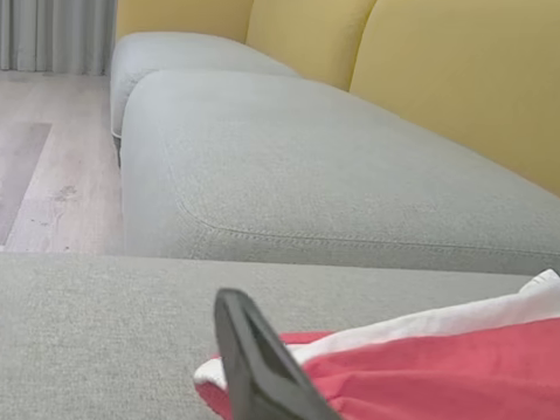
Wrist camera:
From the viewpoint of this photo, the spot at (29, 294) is 32.8 centimeters away.
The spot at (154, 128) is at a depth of 101.5 centimeters.
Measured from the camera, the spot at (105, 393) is 25.2 centimeters away.
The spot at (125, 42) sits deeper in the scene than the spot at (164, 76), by 92.9 centimeters.
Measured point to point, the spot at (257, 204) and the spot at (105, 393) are 42.1 centimeters apart.
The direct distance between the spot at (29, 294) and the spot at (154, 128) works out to 71.8 centimeters.
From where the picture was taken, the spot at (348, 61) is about 177.6 centimeters away.
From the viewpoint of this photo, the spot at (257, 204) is 65.9 centimeters away.
